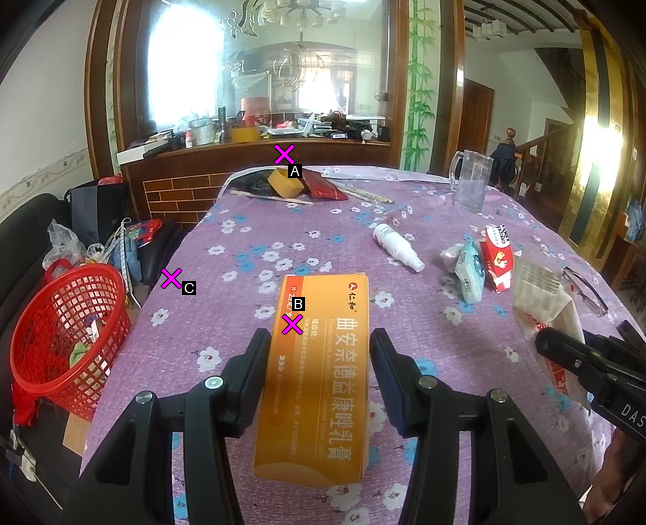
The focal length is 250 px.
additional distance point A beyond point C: 21.3 inches
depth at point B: 4.6 inches
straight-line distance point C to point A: 27.2 inches
